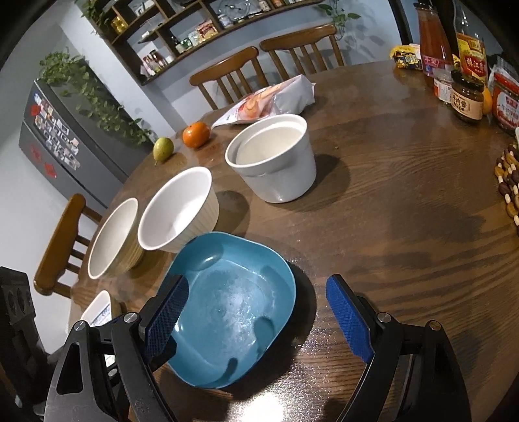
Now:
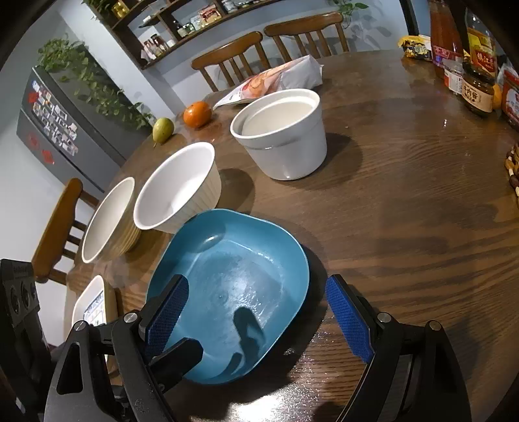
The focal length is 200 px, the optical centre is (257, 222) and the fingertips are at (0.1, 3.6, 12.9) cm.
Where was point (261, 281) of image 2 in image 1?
[255, 297]
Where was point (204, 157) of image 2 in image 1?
[202, 182]
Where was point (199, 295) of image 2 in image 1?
[200, 310]
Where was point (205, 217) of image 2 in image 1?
[204, 239]
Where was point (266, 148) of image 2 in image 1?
[259, 175]
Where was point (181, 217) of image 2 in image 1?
[182, 239]
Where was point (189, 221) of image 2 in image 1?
[190, 243]
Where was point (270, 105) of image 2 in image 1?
[262, 131]
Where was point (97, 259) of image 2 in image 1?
[103, 275]
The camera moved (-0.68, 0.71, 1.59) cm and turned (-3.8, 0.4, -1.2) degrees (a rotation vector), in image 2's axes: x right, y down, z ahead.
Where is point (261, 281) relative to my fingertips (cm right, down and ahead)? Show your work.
In image 1: (255, 297)
Lens distortion: small
With the camera's turn undone = (255, 297) rotated by (3.8, -0.4, 1.2) degrees = (252, 282)
Shift in x = 252 − 261 = -9 px, too small to triangulate
Depth by eye ≈ 14.3 cm
Right of the camera ≈ 0.3 cm
Down from the camera ≈ 4.4 cm
From the fingertips = (right, down, depth) − fingertips = (0.3, 4.4, 14.3) − (0.1, 3.6, 12.9) = (0.2, 0.8, 1.4) cm
Is that point where the fingertips would close? maybe
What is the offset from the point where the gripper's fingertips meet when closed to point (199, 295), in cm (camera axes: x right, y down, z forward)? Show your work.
In image 1: (200, 310)
Lens distortion: too large to triangulate
Depth by eye ≈ 15.9 cm
Right of the camera ≈ -5.0 cm
Down from the camera ≈ 6.3 cm
From the fingertips = (right, down, depth) − fingertips = (-5.0, 6.3, 15.9) − (0.1, 3.6, 12.9) = (-5.1, 2.7, 3.0) cm
Is that point where the fingertips would close? no
